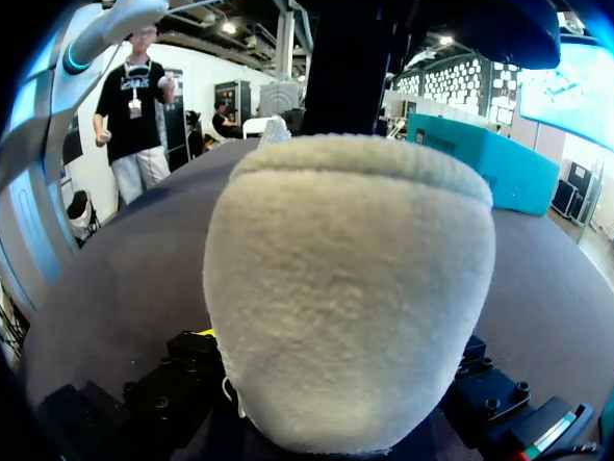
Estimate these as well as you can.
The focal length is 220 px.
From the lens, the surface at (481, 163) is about 0.267 m away.
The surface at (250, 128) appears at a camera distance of 1.994 m.
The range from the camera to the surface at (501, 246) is 0.204 m.
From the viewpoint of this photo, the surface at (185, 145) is 2.613 m away.
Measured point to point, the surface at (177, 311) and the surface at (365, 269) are 0.163 m apart.
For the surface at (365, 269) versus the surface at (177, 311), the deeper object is the surface at (177, 311).
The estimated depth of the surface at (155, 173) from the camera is 1.063 m.
